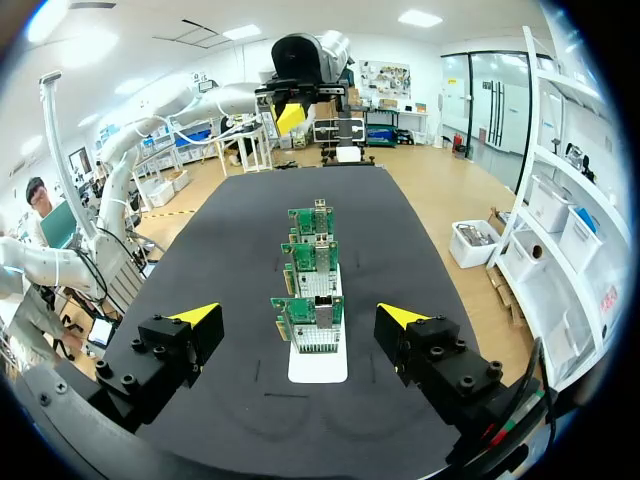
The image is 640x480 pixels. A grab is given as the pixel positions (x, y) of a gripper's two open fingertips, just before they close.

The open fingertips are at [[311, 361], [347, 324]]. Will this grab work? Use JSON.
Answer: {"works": false, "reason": "slips"}

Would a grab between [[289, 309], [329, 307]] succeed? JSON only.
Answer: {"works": false, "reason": "too_narrow"}

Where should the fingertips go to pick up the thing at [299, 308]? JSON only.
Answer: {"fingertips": [[266, 307], [345, 328]]}

